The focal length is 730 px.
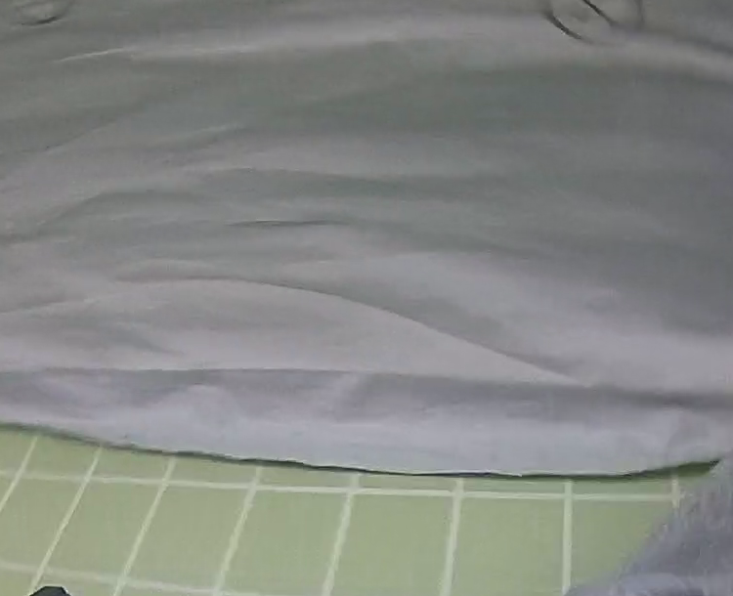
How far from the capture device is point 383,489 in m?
0.249

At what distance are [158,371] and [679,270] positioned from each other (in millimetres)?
205

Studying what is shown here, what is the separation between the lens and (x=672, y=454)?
0.234 m

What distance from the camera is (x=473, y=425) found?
255 millimetres

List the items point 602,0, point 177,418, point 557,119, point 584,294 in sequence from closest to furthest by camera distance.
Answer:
point 602,0 → point 557,119 → point 584,294 → point 177,418

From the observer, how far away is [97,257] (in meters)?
0.292

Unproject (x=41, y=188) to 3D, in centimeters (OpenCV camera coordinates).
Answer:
(-13.3, -5.0, 28.3)

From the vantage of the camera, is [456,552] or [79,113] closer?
[456,552]

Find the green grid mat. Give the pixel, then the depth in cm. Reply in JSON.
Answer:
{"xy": [280, 572], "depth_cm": 22.7}

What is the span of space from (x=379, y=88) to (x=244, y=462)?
146 millimetres

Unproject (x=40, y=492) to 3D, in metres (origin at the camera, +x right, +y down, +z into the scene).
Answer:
(-0.136, 0.078, 0.276)

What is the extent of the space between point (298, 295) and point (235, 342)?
3.3cm

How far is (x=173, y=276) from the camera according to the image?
287 mm

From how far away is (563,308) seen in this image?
248 millimetres

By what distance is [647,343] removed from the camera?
24.2 cm

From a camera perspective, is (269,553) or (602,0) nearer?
(602,0)

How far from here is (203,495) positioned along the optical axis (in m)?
0.261

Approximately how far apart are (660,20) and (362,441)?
0.576 feet

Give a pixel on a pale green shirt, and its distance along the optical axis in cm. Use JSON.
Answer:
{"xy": [300, 122], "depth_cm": 24.2}
